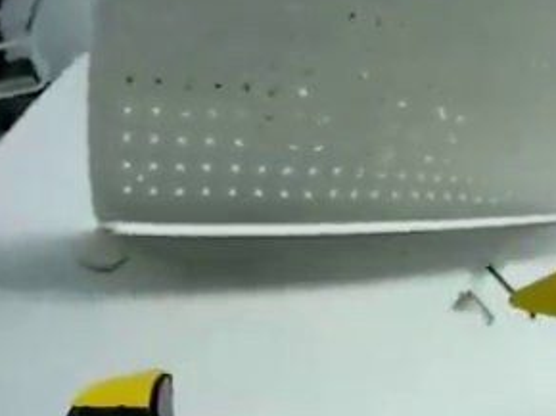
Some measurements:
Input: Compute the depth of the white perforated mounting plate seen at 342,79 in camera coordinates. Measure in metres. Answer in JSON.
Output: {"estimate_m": 0.357}
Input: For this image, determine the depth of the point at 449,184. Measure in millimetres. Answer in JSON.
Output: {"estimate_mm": 455}
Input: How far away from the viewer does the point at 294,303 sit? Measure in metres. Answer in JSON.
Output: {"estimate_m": 0.353}
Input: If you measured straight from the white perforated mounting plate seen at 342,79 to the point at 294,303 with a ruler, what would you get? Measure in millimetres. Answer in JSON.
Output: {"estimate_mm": 205}
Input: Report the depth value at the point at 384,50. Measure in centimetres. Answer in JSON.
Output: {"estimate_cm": 34.7}
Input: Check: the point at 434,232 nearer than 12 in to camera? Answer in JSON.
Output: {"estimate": false}
